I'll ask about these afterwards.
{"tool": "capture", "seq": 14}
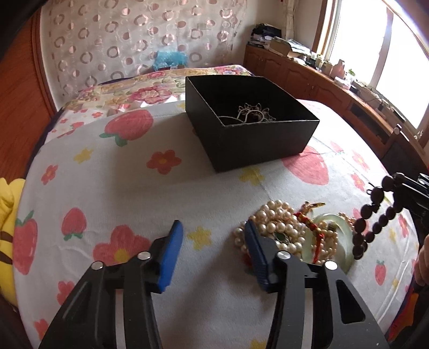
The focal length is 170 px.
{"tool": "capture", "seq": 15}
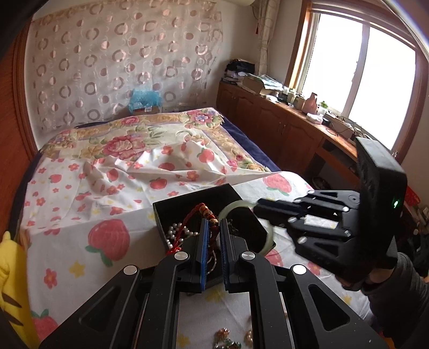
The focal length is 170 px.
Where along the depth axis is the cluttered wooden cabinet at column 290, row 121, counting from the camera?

49.2 inches

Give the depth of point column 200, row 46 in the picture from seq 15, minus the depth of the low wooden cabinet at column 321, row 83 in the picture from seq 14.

18.0 inches

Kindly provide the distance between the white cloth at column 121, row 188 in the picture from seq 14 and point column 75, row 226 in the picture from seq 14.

2.5 inches

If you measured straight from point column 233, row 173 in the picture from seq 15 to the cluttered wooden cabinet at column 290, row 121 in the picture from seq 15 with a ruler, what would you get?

37.2 inches

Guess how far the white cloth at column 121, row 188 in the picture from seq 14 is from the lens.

5.6 inches

